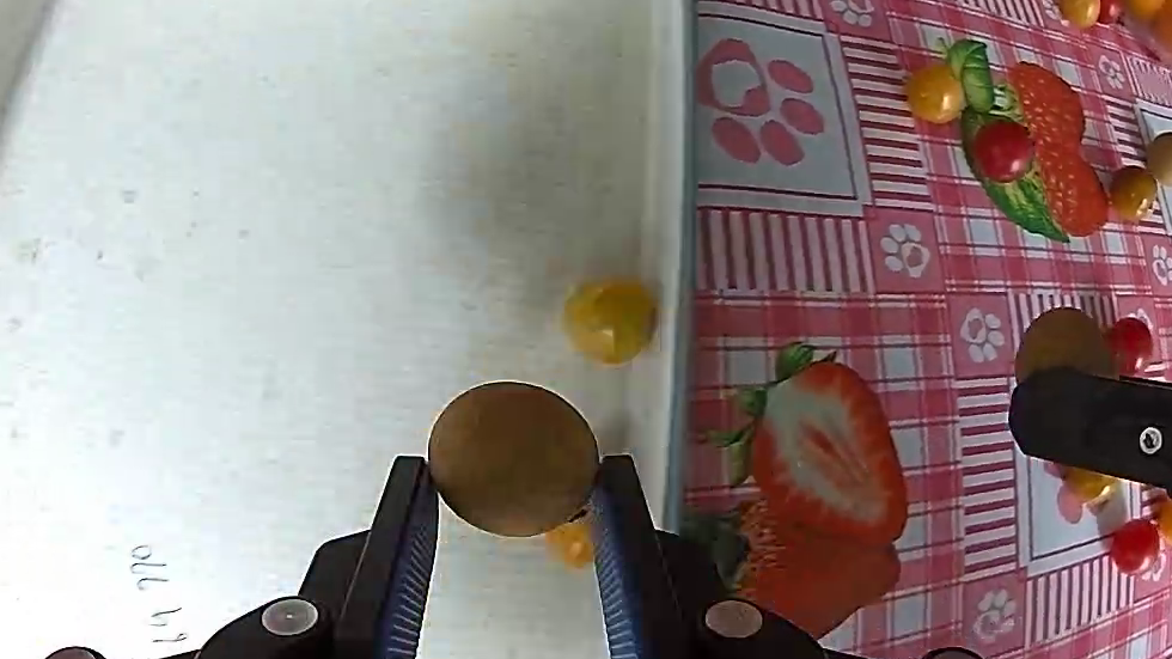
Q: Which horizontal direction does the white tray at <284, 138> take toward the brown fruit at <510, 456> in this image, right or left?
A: Right
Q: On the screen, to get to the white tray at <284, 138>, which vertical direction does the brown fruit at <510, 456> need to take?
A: Up
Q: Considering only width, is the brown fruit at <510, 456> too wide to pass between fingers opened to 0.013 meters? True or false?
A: True
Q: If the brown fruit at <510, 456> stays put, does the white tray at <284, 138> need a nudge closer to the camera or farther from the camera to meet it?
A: Closer
